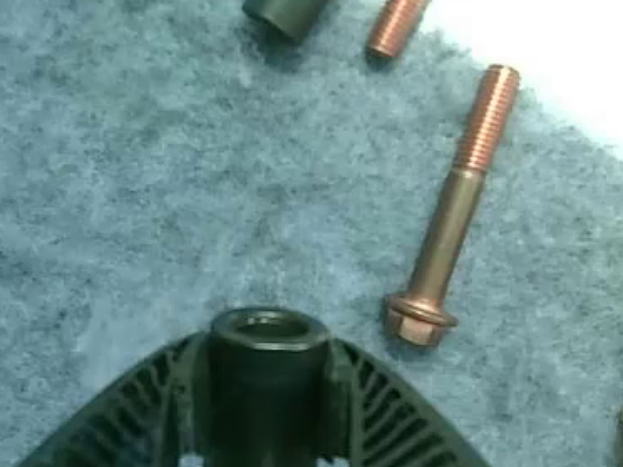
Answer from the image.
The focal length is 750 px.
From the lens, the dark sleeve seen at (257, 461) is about twelve centimetres away.
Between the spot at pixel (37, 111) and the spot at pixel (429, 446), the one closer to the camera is the spot at pixel (429, 446).
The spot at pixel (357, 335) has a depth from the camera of twenty centimetres.
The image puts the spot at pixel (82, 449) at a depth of ten centimetres.
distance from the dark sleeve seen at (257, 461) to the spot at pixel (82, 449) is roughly three centimetres
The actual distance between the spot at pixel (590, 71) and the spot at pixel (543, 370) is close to eight centimetres.
